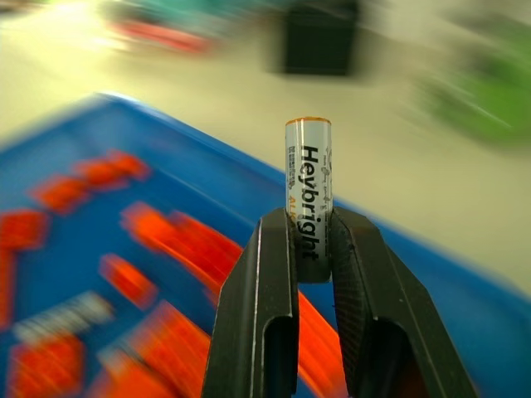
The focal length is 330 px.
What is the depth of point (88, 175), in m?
0.262
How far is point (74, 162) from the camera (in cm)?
26.8
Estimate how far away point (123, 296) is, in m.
0.193
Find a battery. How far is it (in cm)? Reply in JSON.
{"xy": [309, 140], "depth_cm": 9.0}
